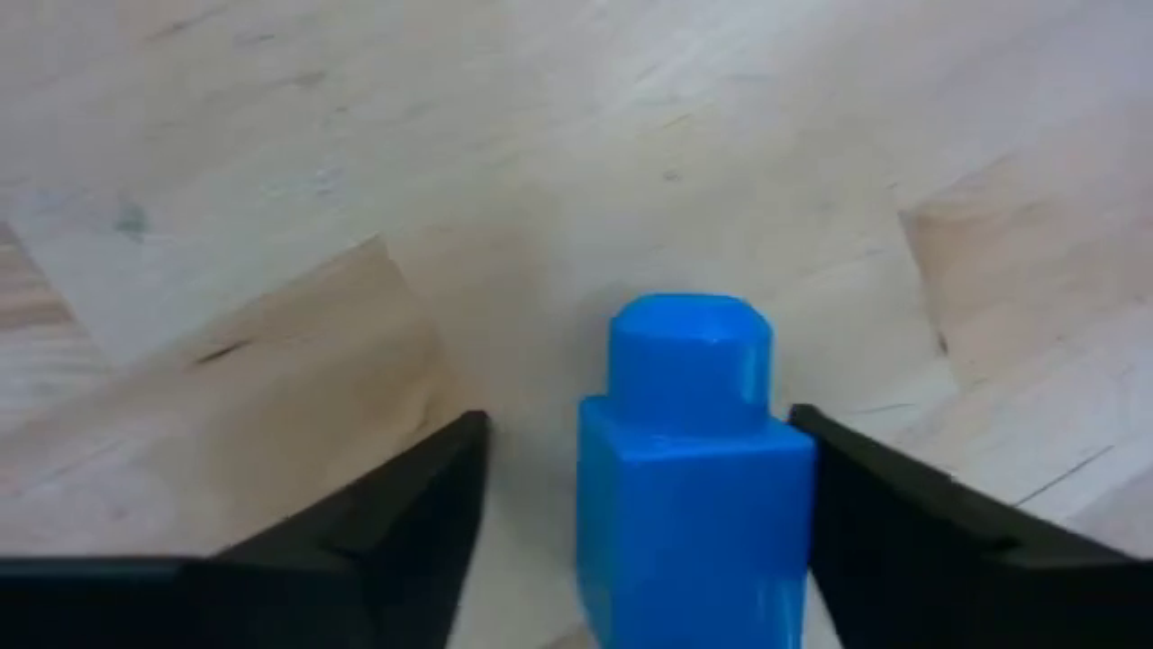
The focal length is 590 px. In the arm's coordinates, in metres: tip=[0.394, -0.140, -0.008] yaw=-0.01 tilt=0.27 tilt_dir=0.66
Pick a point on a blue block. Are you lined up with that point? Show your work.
Blue block: at (694, 487)
Spot straight below the gripper: (635, 431)
Offset right in the image ≈ 0.001 m
Offset up in the image ≈ 0.001 m
Image right, in the arm's axes = (cos(yaw), sin(yaw)) = (cos(-0.01), sin(-0.01)) = (1.000, -0.010)
Image up, in the arm's axes = (-sin(yaw), cos(yaw)) = (0.010, 1.000)
Move = offset right × image right + offset up × image up = 0.001 × (1.000, -0.010) + 0.001 × (0.010, 1.000) = (0.001, 0.001) m
New position = tip + move = (0.394, -0.140) + (0.001, 0.001) = (0.395, -0.139) m
Length of the move = √(0.001² + 0.001²) = 0.001 m
Lined up (within 0.02 m)? 0.001 < 0.02, so yes
